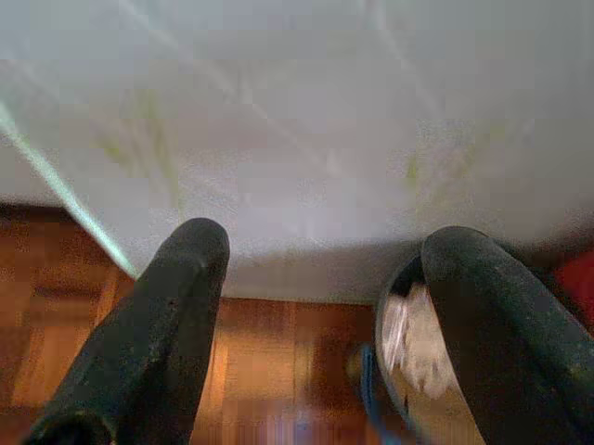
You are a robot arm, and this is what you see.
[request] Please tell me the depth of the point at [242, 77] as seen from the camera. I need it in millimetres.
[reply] 255 mm.
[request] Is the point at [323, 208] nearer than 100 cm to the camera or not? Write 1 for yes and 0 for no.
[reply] 1
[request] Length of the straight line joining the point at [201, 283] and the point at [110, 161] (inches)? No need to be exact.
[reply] 13 in.
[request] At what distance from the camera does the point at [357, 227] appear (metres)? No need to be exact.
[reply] 0.44 m.
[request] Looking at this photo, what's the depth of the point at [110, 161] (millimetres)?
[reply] 347 mm.
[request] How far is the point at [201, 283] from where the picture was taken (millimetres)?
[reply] 74 mm.
